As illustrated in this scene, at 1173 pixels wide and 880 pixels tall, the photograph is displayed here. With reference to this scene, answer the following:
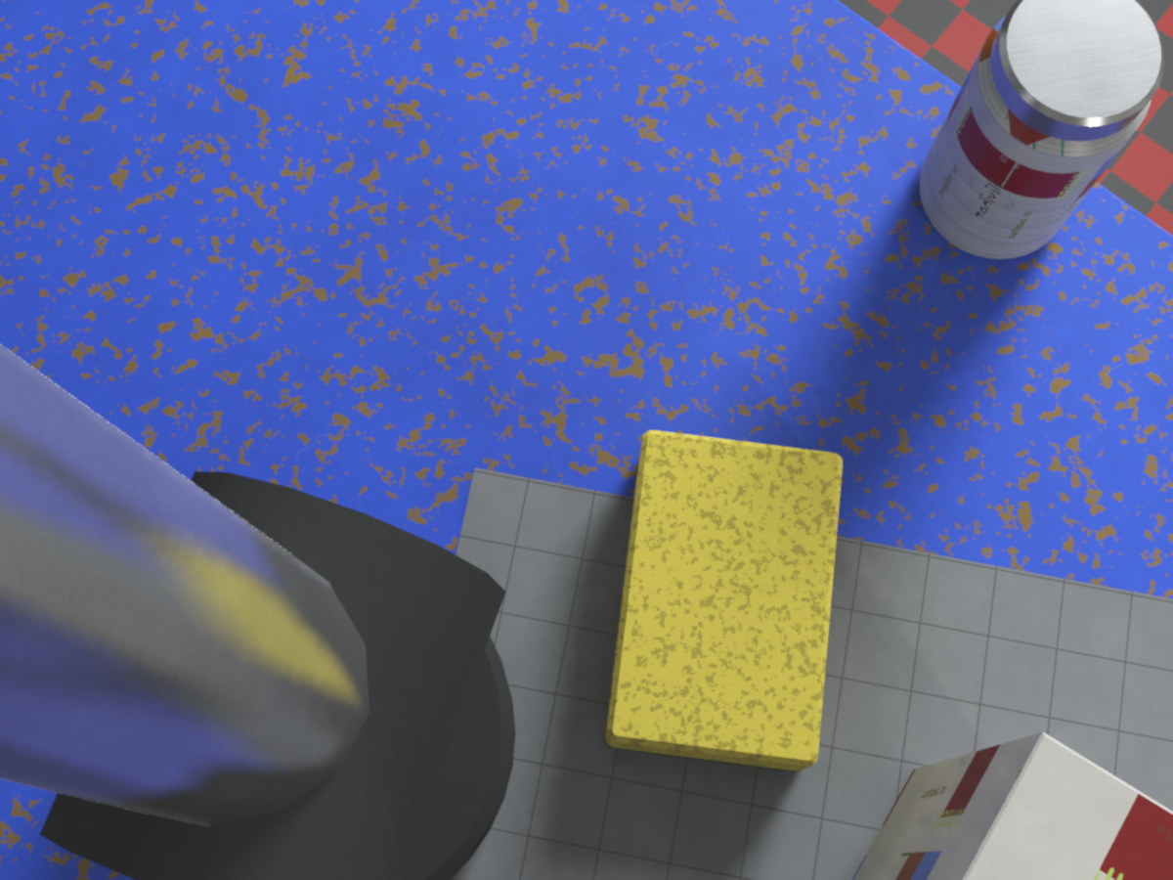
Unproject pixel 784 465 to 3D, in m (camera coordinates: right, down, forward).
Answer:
(0.072, 0.009, 0.568)

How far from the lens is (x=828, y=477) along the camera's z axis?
0.567 metres

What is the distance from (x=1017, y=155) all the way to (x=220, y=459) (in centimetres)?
31.7

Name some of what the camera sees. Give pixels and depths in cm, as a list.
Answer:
- sponge (725, 602): 55.4 cm

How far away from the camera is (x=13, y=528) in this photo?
26.0 cm

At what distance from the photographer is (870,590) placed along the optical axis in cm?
59.1

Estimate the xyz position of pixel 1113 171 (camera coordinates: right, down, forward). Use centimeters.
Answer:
(56.0, -28.5, 164.9)

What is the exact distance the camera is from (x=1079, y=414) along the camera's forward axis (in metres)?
0.612

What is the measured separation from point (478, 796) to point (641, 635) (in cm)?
8.0

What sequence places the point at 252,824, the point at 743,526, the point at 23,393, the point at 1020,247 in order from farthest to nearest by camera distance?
the point at 1020,247 → the point at 743,526 → the point at 252,824 → the point at 23,393

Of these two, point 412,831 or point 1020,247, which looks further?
point 1020,247

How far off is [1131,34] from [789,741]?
0.267 meters

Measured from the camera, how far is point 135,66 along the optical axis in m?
0.646

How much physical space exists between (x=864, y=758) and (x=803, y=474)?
108 mm

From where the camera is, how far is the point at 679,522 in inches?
22.11

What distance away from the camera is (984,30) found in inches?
66.60

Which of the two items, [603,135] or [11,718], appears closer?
[11,718]

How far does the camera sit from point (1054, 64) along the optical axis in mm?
521
